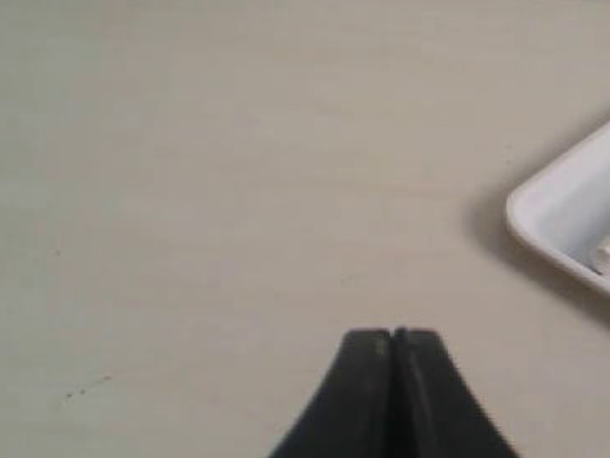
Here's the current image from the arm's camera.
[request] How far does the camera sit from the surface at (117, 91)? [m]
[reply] 0.498 m
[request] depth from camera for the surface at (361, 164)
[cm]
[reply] 45.1 cm
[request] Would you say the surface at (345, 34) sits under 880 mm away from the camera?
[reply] yep
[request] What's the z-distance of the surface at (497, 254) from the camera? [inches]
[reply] 15.6 in
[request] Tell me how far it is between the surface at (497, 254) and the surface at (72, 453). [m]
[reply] 0.206 m
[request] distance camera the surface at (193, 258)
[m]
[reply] 0.389 m
